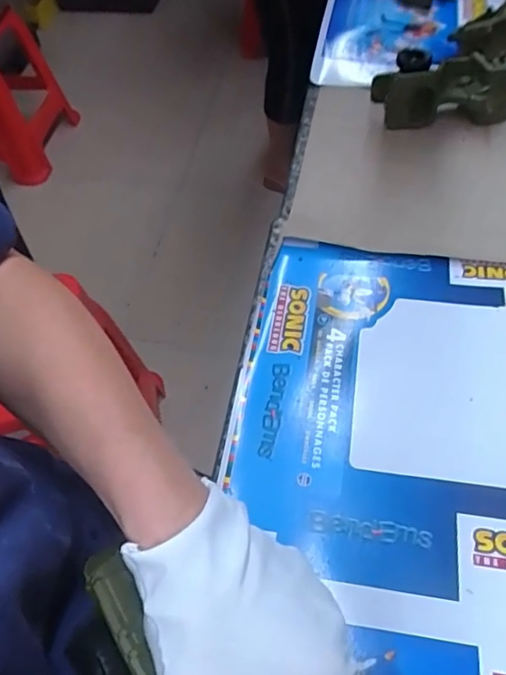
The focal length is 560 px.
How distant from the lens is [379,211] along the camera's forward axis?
72.8 cm

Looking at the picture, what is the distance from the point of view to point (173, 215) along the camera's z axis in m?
2.061

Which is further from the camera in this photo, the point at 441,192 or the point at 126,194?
the point at 126,194

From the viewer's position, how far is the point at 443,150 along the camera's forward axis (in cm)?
72.9

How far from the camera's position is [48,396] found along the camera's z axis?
0.917ft

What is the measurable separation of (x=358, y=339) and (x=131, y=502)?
37.1 centimetres

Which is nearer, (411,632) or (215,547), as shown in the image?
(215,547)

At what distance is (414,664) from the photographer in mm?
410

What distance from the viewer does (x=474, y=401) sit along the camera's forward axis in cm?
52.3

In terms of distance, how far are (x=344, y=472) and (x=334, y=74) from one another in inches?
24.36

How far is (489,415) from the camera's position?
51.4 centimetres

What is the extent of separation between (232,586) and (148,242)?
2016mm

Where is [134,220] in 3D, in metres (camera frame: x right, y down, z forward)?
(-0.445, -0.442, 2.117)

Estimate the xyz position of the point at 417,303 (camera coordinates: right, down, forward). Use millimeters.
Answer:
(175, -37, 593)

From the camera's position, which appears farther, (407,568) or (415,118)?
(415,118)

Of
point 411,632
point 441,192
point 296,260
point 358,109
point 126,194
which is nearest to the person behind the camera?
point 411,632

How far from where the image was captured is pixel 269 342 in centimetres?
57.8

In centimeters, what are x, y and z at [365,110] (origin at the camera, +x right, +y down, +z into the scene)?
(15.5, -31.3, 77.1)

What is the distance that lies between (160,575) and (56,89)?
198.7cm

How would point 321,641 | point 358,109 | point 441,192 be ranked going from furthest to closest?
1. point 358,109
2. point 441,192
3. point 321,641

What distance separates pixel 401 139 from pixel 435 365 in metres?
0.352

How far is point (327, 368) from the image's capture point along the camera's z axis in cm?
55.7

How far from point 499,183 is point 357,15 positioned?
0.436 meters
